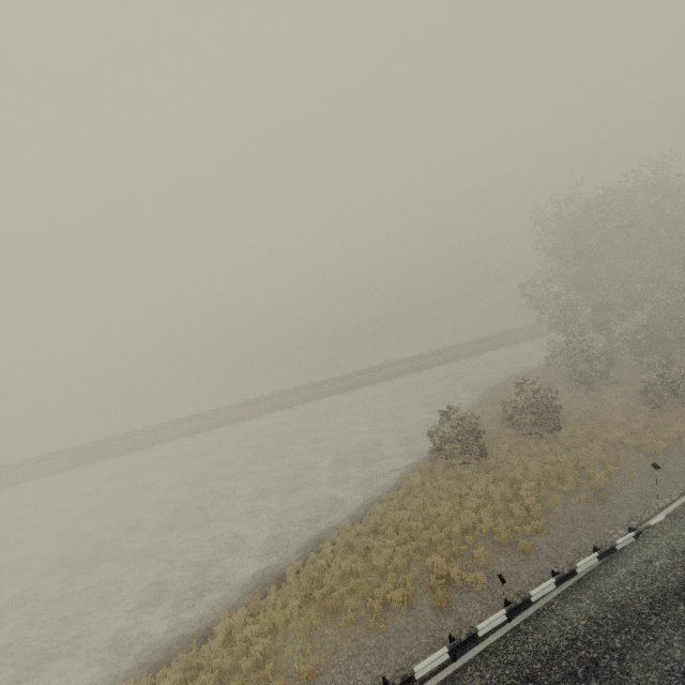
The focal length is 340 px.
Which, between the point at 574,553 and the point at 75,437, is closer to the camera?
the point at 574,553

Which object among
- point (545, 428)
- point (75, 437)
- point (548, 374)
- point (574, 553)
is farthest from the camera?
point (75, 437)

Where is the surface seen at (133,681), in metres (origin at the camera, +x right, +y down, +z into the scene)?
(-6.19, 10.02, 10.13)

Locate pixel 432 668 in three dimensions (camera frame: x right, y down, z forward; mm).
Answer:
(2230, 8036, 8445)

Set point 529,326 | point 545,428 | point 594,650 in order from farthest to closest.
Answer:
point 529,326 > point 545,428 > point 594,650

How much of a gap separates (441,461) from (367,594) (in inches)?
343

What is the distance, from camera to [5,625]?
14070 millimetres

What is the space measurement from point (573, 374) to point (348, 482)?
64.5 feet

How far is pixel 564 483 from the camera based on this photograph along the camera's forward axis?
15109 mm

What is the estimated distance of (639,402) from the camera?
21.7 meters

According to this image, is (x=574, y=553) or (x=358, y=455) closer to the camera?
(x=574, y=553)

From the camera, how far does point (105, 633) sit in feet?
41.6

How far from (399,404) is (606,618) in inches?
885

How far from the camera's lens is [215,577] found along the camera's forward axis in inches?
566

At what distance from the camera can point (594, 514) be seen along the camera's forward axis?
1345 cm

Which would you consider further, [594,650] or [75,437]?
[75,437]

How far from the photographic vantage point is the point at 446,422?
741 inches

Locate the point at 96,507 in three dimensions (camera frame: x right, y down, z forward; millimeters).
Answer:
(-16529, 11127, 23047)

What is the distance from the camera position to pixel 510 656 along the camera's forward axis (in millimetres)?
8867
